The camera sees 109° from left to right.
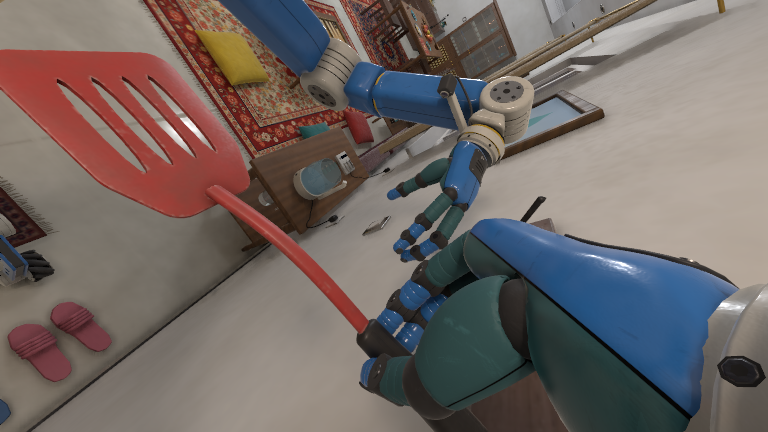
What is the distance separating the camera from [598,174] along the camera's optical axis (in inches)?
19.79

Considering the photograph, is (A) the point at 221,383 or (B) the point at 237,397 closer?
(B) the point at 237,397

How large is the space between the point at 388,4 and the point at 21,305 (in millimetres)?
5687

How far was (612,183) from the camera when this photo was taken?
0.46 m

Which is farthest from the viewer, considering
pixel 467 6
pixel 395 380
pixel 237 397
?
pixel 467 6

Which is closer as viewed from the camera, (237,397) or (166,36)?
(237,397)

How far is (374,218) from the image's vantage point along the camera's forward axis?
1069 millimetres

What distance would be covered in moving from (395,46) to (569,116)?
5997 mm

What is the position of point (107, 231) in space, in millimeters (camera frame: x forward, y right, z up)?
(1321, -1329, -75)

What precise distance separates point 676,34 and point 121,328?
107.98 inches

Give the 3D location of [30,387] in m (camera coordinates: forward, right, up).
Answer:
(1.018, -1.310, -0.635)

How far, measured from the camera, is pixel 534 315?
6.6 centimetres

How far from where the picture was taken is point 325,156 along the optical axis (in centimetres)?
183.3

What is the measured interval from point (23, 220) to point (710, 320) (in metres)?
1.87

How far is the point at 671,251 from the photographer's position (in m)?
0.29

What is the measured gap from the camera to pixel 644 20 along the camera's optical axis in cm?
210.3

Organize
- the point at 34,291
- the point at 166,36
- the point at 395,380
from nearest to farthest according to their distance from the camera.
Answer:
the point at 395,380
the point at 34,291
the point at 166,36

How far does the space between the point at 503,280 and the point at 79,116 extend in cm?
19.2

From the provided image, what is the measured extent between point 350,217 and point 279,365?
87.1cm

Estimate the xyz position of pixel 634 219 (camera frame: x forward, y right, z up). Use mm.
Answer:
(360, 328, -5)

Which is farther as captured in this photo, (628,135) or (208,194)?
(628,135)

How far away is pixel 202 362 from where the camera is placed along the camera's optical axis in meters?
0.69

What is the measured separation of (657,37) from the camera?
1299mm
